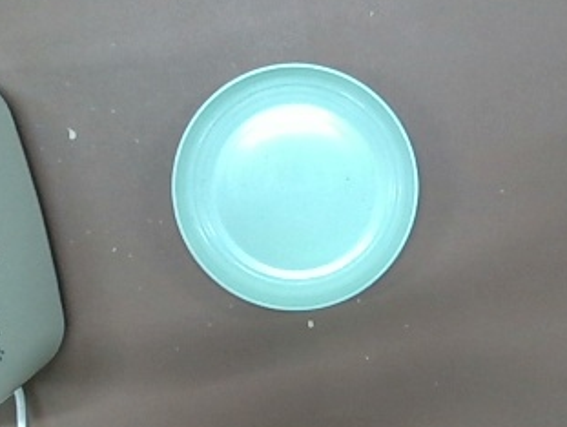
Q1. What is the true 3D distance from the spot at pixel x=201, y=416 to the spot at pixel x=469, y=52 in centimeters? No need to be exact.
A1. 39

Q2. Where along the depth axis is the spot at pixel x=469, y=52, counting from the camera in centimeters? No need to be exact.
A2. 59

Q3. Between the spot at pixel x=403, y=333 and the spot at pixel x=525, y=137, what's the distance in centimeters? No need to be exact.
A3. 20

